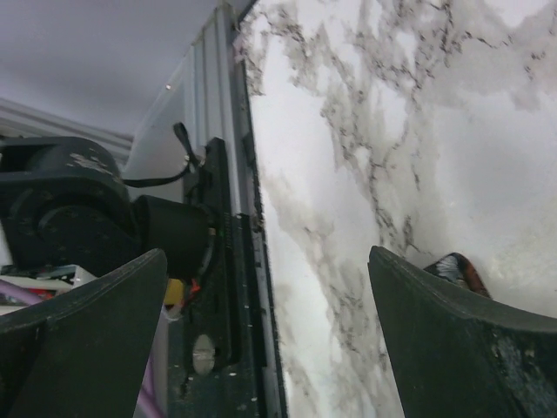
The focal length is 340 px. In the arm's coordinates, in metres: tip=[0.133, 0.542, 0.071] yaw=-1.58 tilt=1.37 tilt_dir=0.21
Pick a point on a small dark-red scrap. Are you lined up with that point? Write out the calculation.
Small dark-red scrap: at (457, 267)
Spot straight below the gripper: (345, 274)
Error right in the image ≈ 0.060 m
Error up in the image ≈ -0.009 m (measured parallel to the ground, though from here the point appears above the landing spot)
Image right, in the arm's axes = (cos(yaw), sin(yaw)) = (cos(-1.58), sin(-1.58)) = (-0.009, -1.000)
Image up, in the arm's axes = (-sin(yaw), cos(yaw)) = (1.000, -0.009)
Move = error right * image right + error up * image up = 0.060 * (-0.009, -1.000) + (-0.009) * (1.000, -0.009) = (-0.010, -0.060) m
Goal = tip + move = (0.133, 0.542) + (-0.010, -0.060) = (0.123, 0.482) m
Length of the move = sqrt((-0.010)^2 + (-0.060)^2) = 0.061 m
Lined up (within 0.02 m)? 0.061 >= 0.02, so no
